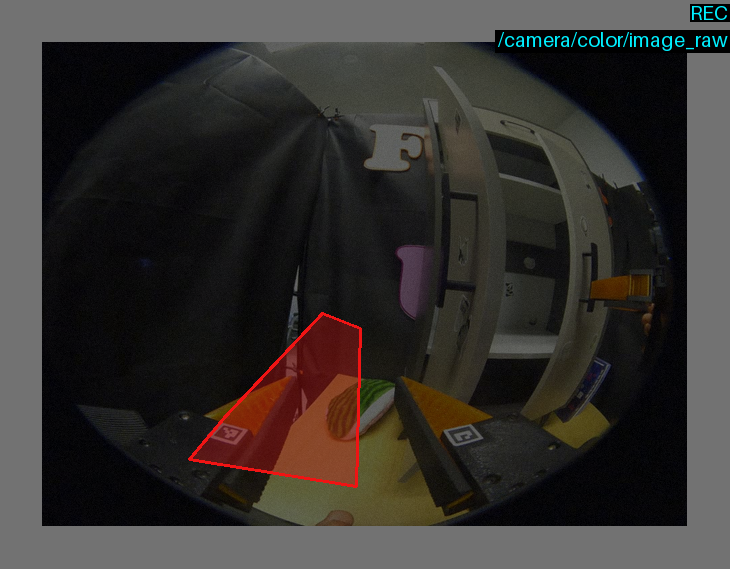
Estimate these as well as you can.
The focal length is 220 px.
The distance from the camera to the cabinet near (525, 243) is 58.1 centimetres.
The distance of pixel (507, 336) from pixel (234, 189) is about 83.8 centimetres.
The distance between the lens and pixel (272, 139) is 48.6 centimetres.
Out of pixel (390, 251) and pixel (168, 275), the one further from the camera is pixel (390, 251).
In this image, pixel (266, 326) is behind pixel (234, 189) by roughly 18.2 centimetres.
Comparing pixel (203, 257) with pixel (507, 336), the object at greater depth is pixel (507, 336).
